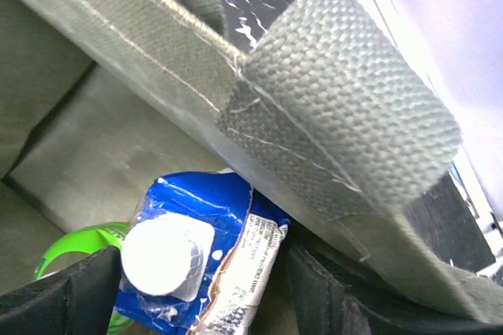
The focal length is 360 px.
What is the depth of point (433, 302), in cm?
8.0
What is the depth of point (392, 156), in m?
0.065
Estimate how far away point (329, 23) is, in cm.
6.3
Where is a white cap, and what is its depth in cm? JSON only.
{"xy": [166, 254], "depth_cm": 13.3}
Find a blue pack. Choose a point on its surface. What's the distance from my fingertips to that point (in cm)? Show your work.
Where the fingertips would meet: at (205, 252), depth ~ 14.9 cm
Blue pack: at (224, 282), depth ~ 13.8 cm
Forward = object depth - fingertip depth = 13.8 - 14.9 = -1.1 cm
Right of the fingertips ~ 0.8 cm
Down from the fingertips ~ 1.0 cm
Straight-line distance = sqrt(forward**2 + right**2 + down**2) = sqrt((-1.1)**2 + 0.8**2 + 1.0**2) = 1.7 cm
